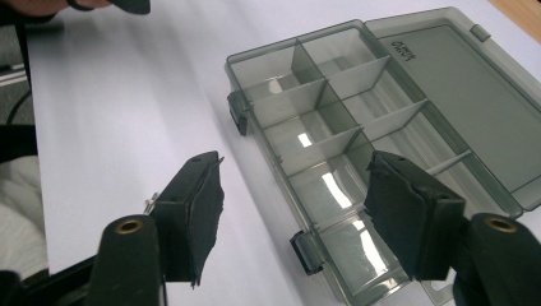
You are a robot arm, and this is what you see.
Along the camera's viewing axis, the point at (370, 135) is 22 cm out.
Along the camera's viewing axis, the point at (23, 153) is 33 cm out.
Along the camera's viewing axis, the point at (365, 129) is 21 cm out.
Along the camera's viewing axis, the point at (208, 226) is 8 cm out.
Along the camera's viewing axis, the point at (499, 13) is 33 cm out.
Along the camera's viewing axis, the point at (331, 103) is 22 cm out.
